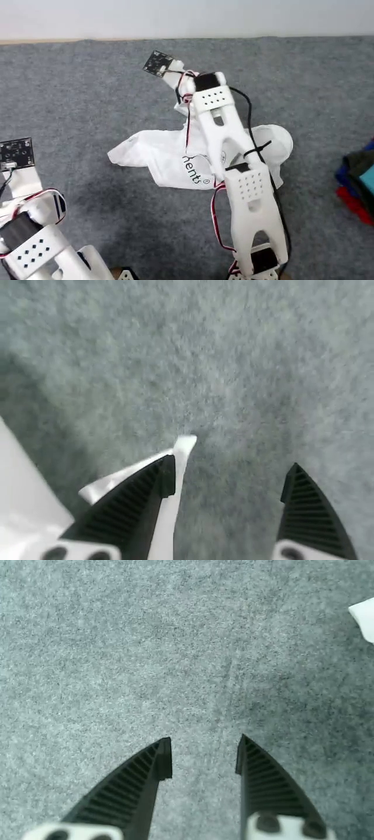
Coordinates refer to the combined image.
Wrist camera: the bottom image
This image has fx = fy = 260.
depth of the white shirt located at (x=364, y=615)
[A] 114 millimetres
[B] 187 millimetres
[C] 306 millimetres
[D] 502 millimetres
B
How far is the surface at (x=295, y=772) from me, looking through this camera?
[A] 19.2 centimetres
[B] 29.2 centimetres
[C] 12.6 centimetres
A
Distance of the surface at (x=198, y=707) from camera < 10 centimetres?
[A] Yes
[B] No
B
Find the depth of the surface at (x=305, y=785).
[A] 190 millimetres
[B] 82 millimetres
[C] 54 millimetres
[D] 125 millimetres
A
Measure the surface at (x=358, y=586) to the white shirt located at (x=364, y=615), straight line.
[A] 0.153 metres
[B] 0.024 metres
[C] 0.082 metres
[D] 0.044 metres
B
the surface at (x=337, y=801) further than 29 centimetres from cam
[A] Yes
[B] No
B
